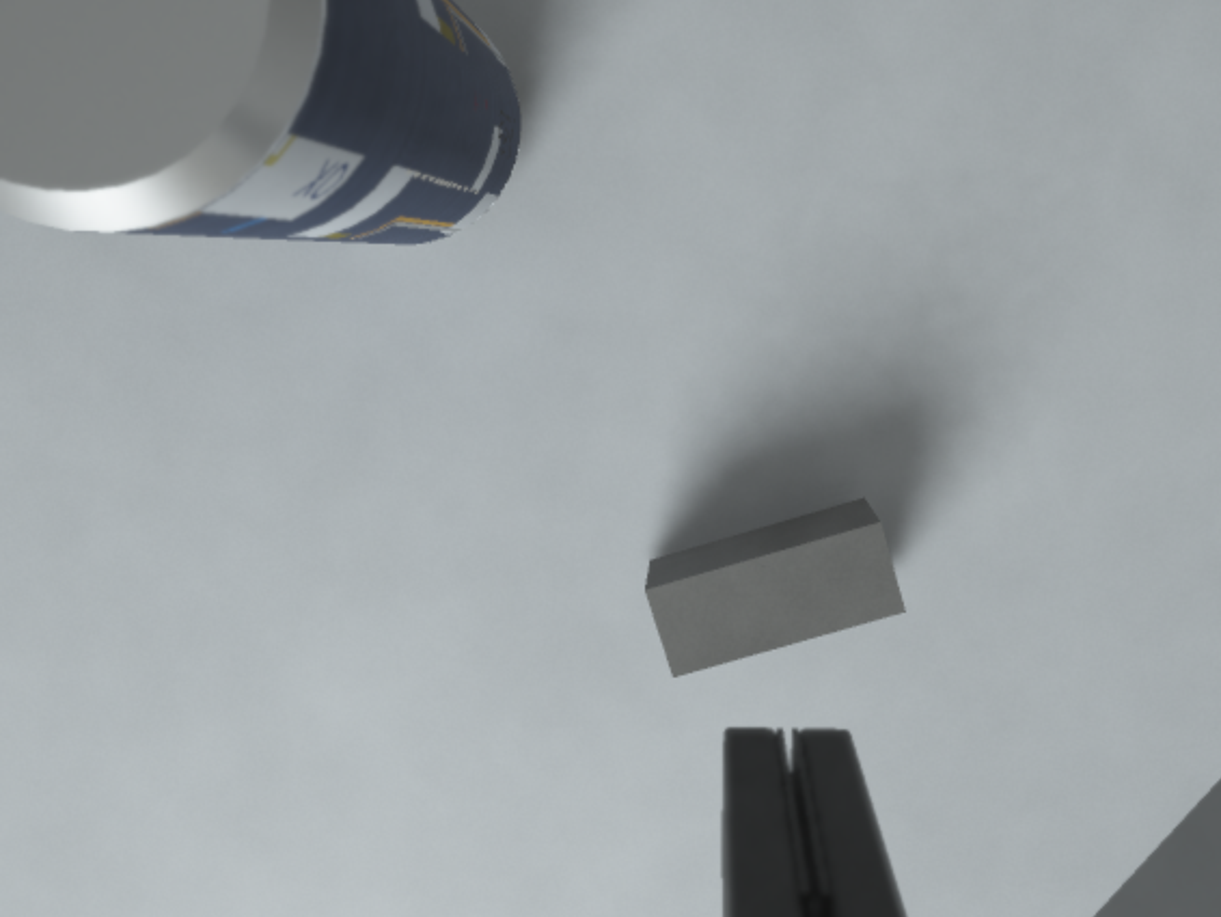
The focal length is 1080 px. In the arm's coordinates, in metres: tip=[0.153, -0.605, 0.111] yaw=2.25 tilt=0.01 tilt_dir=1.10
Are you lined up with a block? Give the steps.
Block: at (773, 587)
Where the gripper would land: (744, 526)
Error right in the image ≈ 0.006 m
Error up in the image ≈ -0.009 m
Image right, in the arm's axes = (cos(yaw), sin(yaw)) = (cos(2.25), sin(2.25)) = (-0.628, 0.778)
Image up, in the arm's axes = (-sin(yaw), cos(yaw)) = (-0.778, -0.628)
Move = error right × image right + error up × image up = 0.006 × (-0.628, 0.778) + (-0.009) × (-0.778, -0.628) = (0.003, 0.010) m
Goal = tip + move = (0.153, -0.605) + (0.003, 0.010) = (0.156, -0.595) m
Length of the move = √(0.003² + 0.010²) = 0.010 m
Lined up (within 0.02 m)? 0.010 < 0.02, so yes
